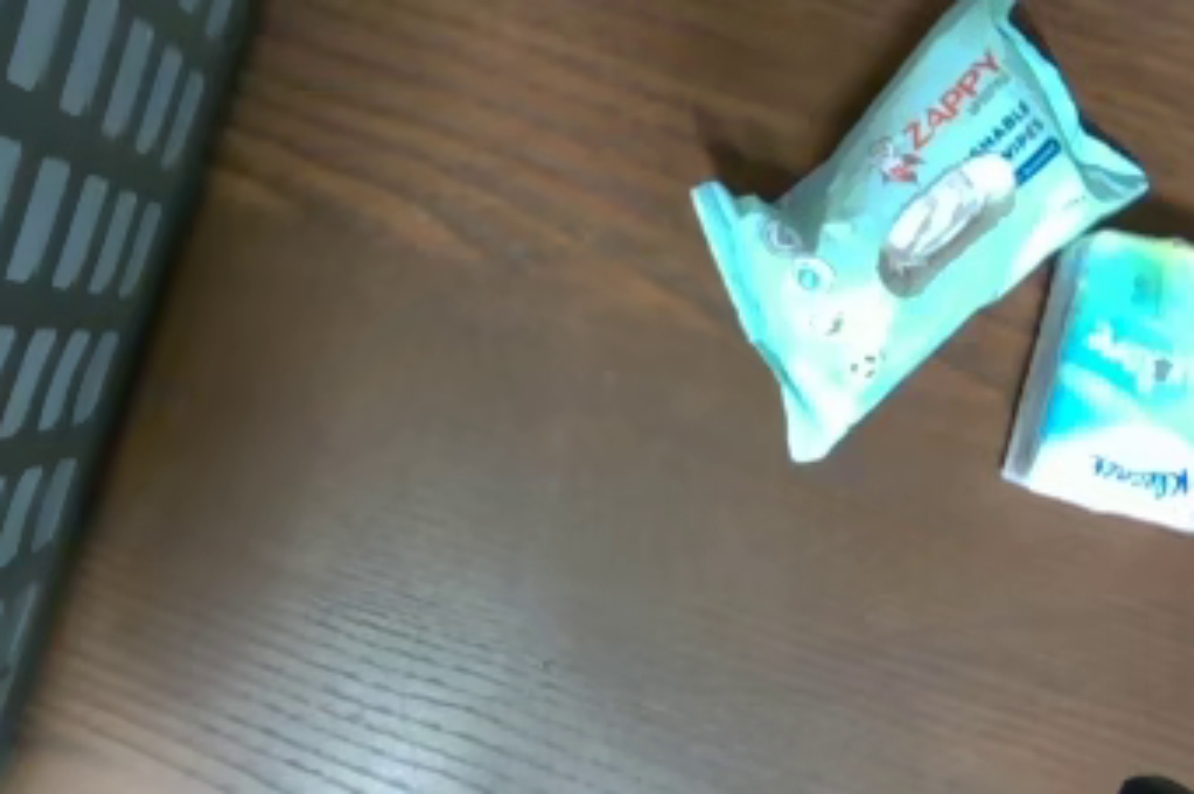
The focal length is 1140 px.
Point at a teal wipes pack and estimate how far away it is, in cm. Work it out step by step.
Position in the image: (968, 180)
Endpoints: (747, 331), (1072, 100)
Span in pixels = √((1072 - 747)² + (331 - 100)²) = 399 px
Actual span ≈ 10.3 cm
Depth = focal length · actual span / span in pixels = 1140 · 10.3 / 399 = 29.4 cm
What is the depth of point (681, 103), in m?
0.338
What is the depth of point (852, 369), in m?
0.309
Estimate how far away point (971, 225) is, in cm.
29.8
